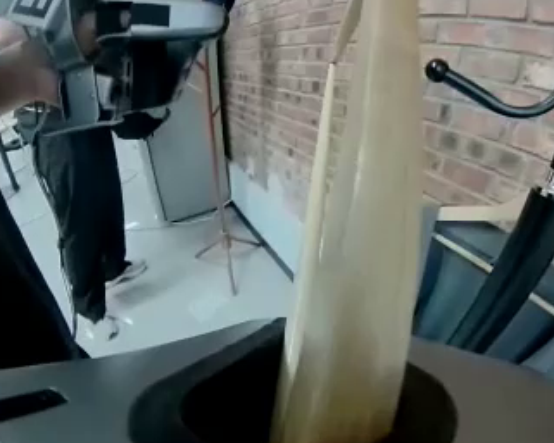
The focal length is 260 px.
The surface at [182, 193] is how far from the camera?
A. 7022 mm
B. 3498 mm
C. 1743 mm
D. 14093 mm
C

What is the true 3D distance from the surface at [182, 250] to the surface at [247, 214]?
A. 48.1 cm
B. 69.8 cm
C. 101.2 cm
A

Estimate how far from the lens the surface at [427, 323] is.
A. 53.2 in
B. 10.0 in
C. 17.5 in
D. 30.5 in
C

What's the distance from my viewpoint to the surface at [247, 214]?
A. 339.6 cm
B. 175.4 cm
B

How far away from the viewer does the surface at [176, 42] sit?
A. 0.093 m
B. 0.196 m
B

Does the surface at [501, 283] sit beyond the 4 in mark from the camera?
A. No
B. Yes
B

